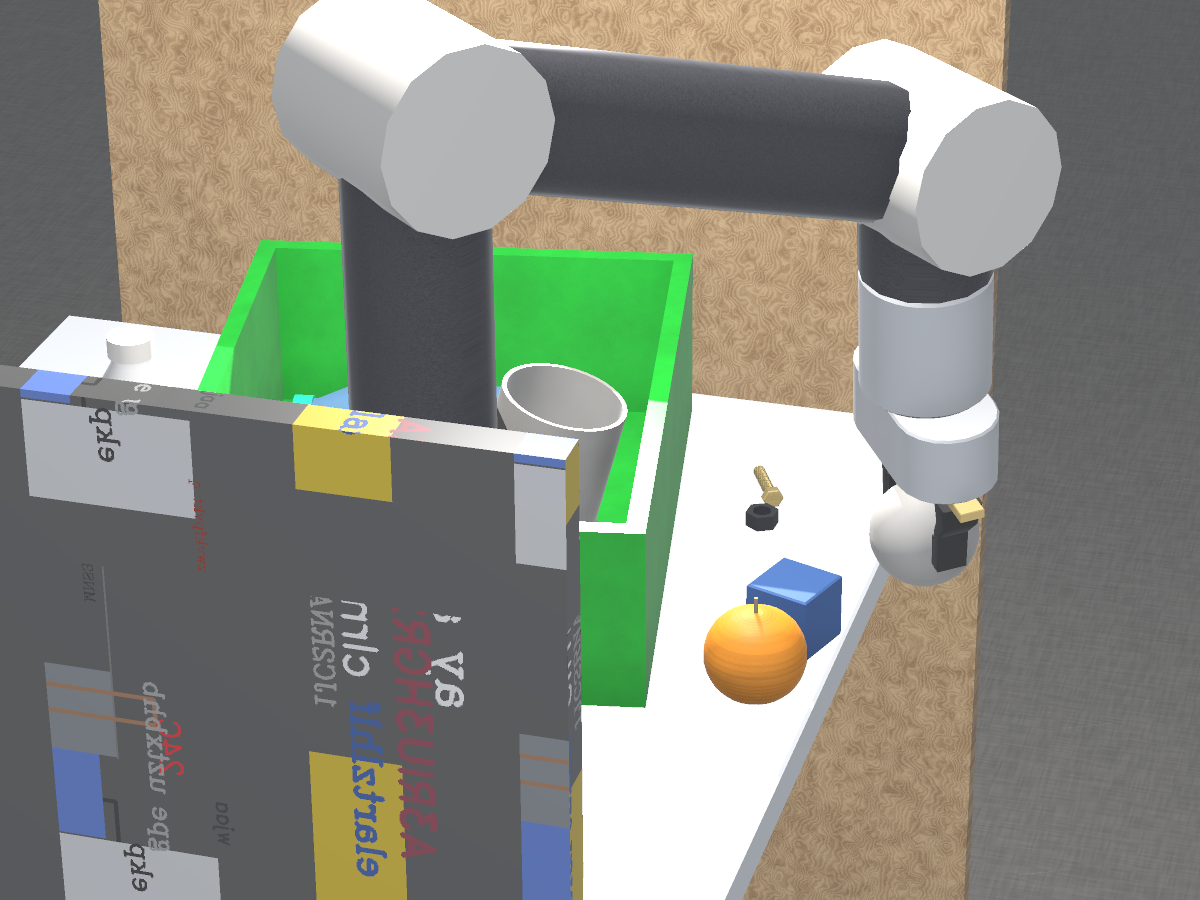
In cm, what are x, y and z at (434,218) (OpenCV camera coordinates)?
(-8.0, -11.1, 176.6)

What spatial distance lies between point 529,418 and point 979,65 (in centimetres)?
48.3

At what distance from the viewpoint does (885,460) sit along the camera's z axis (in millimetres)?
2063

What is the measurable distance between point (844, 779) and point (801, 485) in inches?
17.55

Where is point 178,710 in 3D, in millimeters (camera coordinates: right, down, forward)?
(-193, 119, 1686)

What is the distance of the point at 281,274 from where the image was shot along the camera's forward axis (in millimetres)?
2545

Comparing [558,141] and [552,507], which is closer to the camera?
[552,507]

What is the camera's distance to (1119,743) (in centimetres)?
334.4

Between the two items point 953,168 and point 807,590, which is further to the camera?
point 807,590

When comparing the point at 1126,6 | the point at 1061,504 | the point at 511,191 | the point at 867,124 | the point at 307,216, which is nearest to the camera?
the point at 511,191

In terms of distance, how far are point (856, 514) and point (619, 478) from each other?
0.16m

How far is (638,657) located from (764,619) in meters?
0.08

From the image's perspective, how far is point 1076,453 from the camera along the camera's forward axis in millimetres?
3849

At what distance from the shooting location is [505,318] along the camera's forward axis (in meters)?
2.54

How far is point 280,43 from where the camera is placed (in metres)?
2.70

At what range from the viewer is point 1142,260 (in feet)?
14.03

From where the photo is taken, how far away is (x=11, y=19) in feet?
16.40

